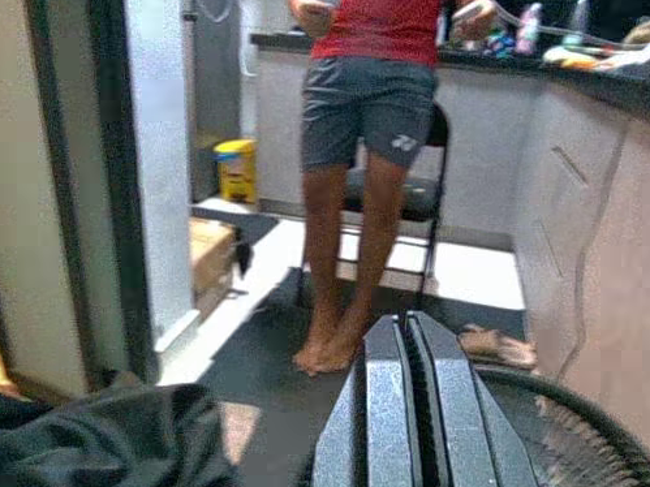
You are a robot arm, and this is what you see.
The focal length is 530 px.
If I'm looking through this camera, how far away is pixel (140, 5)?
=> 1.07 metres
Guess how far pixel (322, 194) is from the lens.
=> 1.38 metres
Compute the depth difference, pixel (322, 276) minus pixel (76, 288).
=> 0.40 metres
